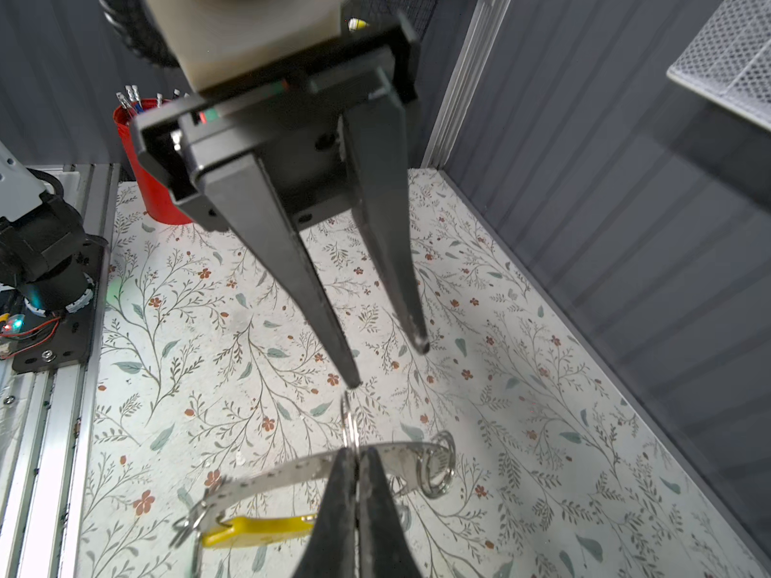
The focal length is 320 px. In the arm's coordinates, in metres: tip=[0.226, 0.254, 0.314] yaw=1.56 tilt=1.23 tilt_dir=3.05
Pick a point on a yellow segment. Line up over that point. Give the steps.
Yellow segment: at (294, 526)
Spot straight below the gripper: (289, 565)
Error right in the picture: about -0.011 m
Error up in the picture: about -0.001 m
Picture right, in the arm's axes = (cos(yaw), sin(yaw)) = (cos(1.56), sin(1.56)) = (0.011, 1.000)
Picture up, in the arm's axes = (-sin(yaw), cos(yaw)) = (-1.000, 0.011)
Move = error right * picture right + error up * picture up = -0.011 * (0.011, 1.000) + (-0.001) * (-1.000, 0.011) = (0.001, -0.011) m
Target = tip + move = (0.226, 0.254) + (0.001, -0.011) = (0.227, 0.243) m
Distance to move = sqrt(0.001^2 + (-0.011)^2) = 0.011 m
Lined up before moving (within 0.02 m)? 0.011 < 0.02, so yes
